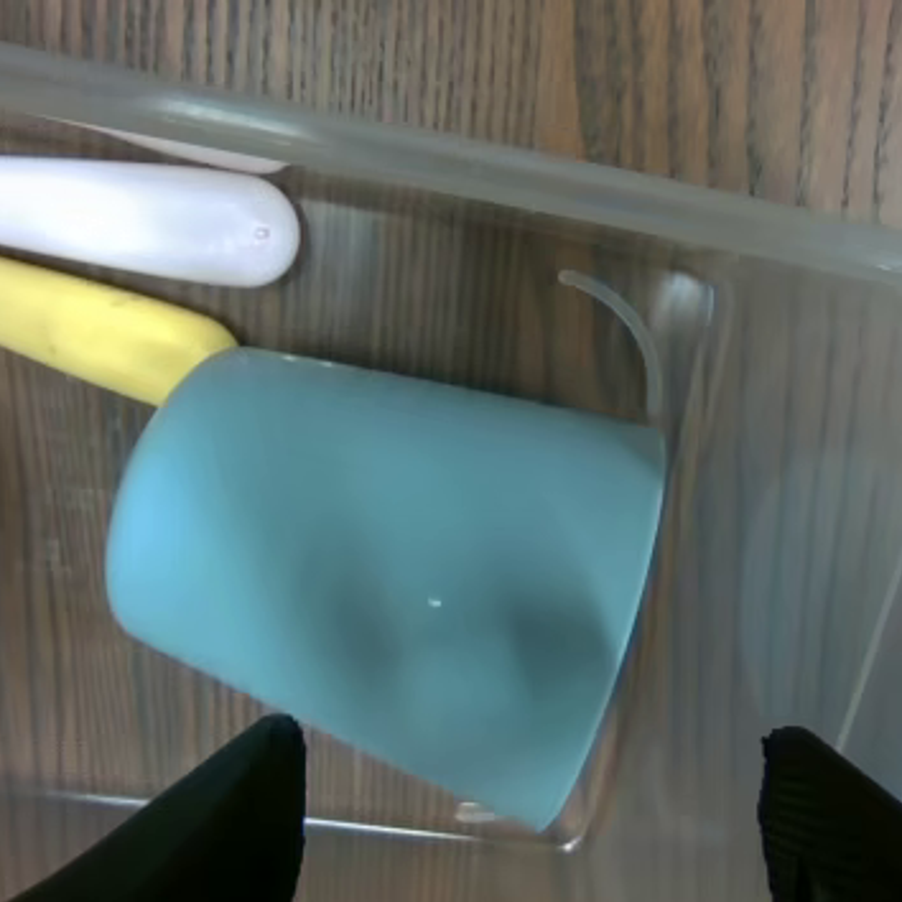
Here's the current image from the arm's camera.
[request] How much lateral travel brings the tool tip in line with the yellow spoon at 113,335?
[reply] left: 3.4 in
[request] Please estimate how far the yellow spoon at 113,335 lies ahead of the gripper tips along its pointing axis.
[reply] 3.6 in
